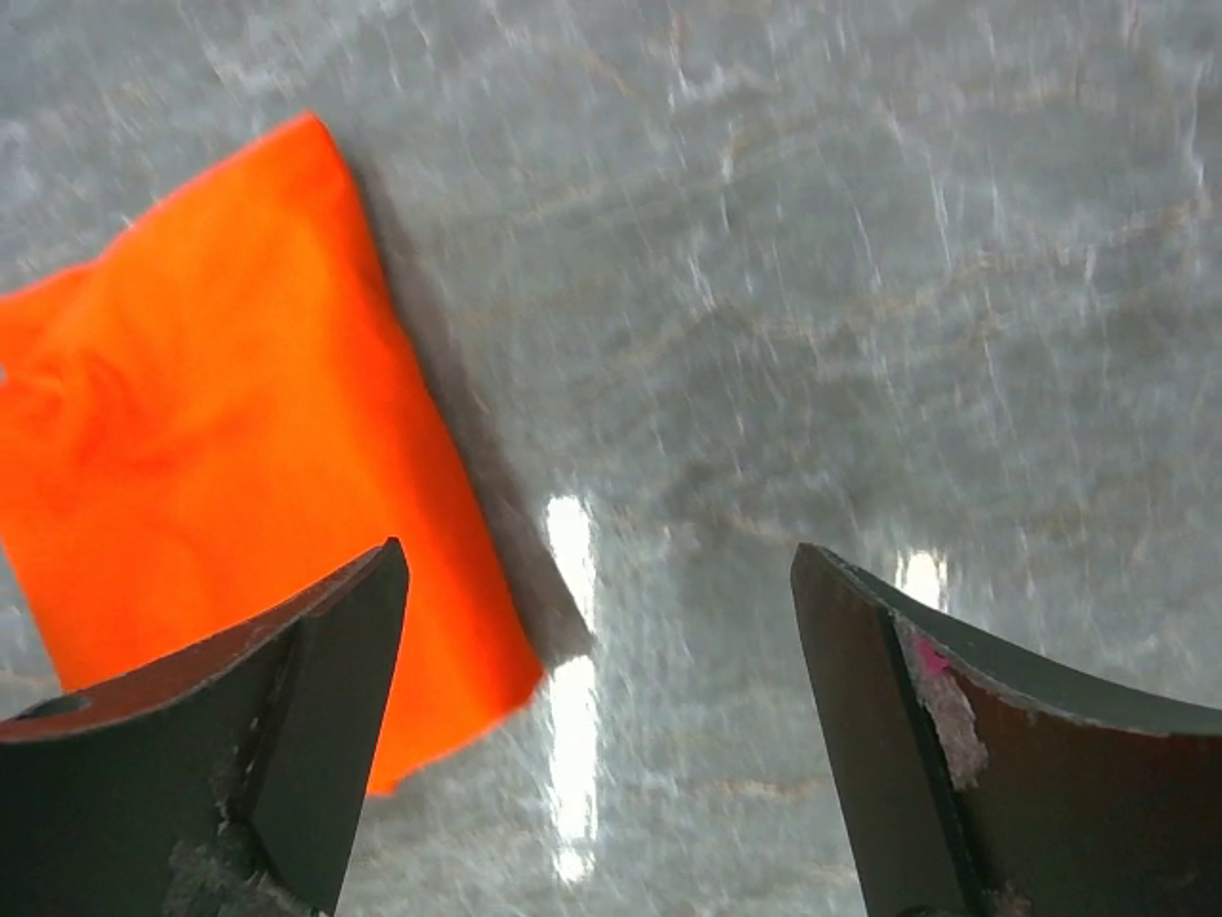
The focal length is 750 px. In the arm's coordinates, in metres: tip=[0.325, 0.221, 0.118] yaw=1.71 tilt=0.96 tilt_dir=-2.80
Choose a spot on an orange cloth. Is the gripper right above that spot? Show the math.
Orange cloth: at (222, 428)
Where the gripper would land: (685, 541)
Offset right in the image ≈ -0.153 m
Offset up in the image ≈ 0.039 m
Image right, in the arm's axes = (cos(yaw), sin(yaw)) = (cos(1.71), sin(1.71)) = (-0.139, 0.990)
Image up, in the arm's axes = (-sin(yaw), cos(yaw)) = (-0.990, -0.139)
Move = offset right × image right + offset up × image up = -0.153 × (-0.139, 0.990) + 0.039 × (-0.990, -0.139) = (-0.017, -0.157) m
Goal = tip + move = (0.325, 0.221) + (-0.017, -0.157) = (0.308, 0.064) m
Distance to move = √((-0.017)² + (-0.157)²) = 0.158 m
Lined up (within 0.02 m)? 0.158 ≥ 0.02, so no
